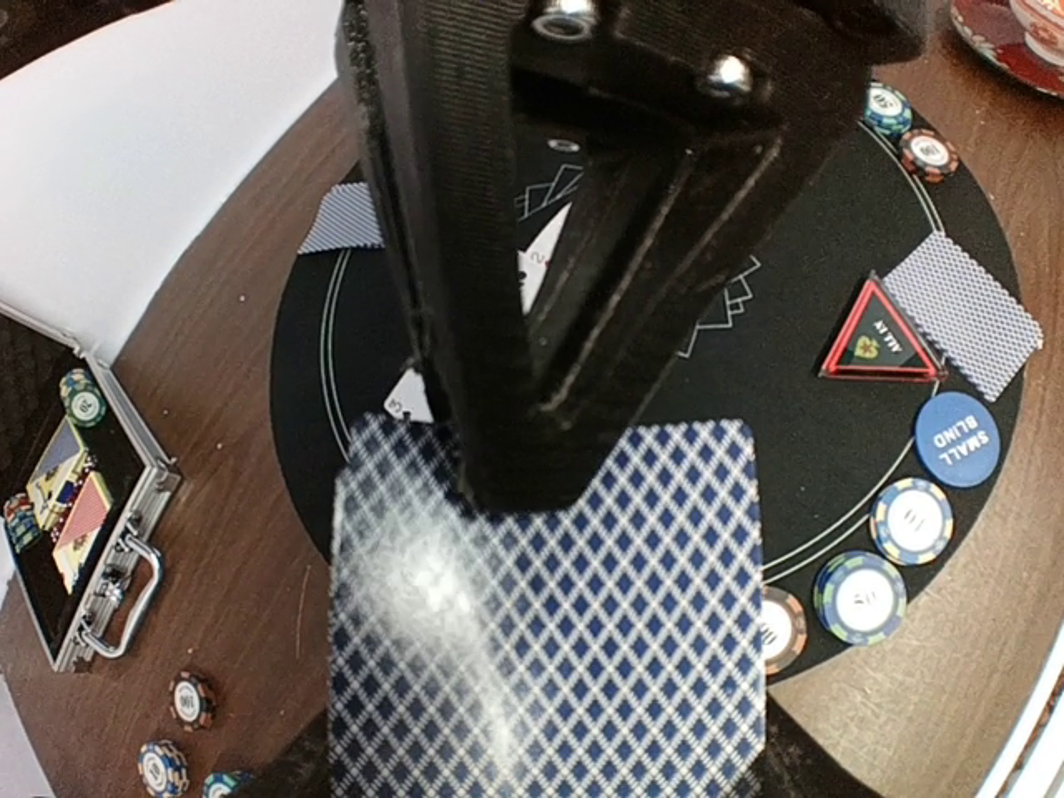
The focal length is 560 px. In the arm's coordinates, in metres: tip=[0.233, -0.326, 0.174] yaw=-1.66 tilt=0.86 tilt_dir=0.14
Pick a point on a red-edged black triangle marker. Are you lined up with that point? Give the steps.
Red-edged black triangle marker: pixel (876, 344)
Where the gripper would land, going straight down: (552, 706)
Error right in the picture ≈ 0.131 m
Error up in the picture ≈ 0.143 m
Picture right, in the arm's axes = (cos(yaw), sin(yaw)) = (cos(-1.66), sin(-1.66)) = (-0.089, -0.996)
Picture up, in the arm's axes = (-sin(yaw), cos(yaw)) = (0.996, -0.089)
Move = error right · picture right + error up · picture up = 0.131 · (-0.089, -0.996) + 0.143 · (0.996, -0.089) = (0.131, -0.143) m
Goal = tip + move = (0.233, -0.326) + (0.131, -0.143) = (0.364, -0.469) m
Length of the move = √(0.131² + (-0.143)²) = 0.194 m
Lined up (within 0.02 m)? 0.194 ≥ 0.02, so no
